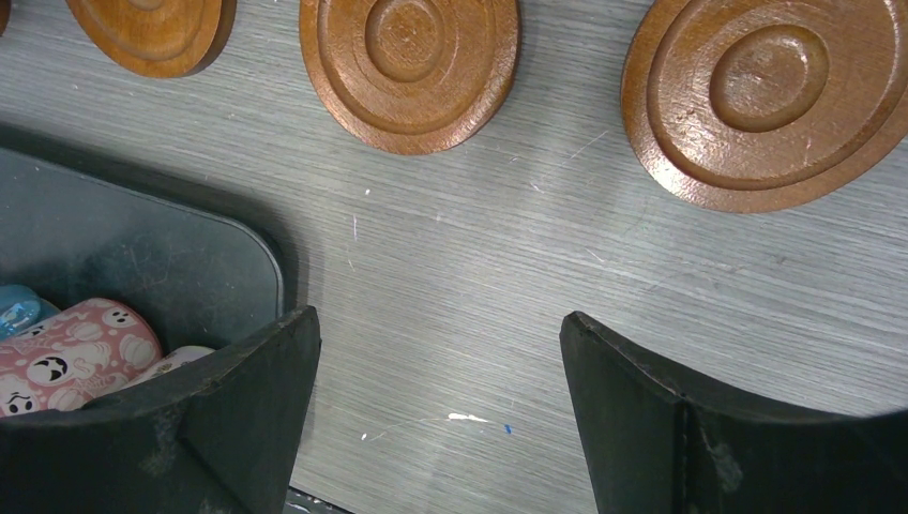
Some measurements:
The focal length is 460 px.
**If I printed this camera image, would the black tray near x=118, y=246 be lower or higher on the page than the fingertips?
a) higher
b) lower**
a)

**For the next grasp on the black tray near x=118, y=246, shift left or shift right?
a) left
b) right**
a)

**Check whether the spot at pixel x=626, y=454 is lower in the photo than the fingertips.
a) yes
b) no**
a)

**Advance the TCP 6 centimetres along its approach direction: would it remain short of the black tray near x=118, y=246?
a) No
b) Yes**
b)

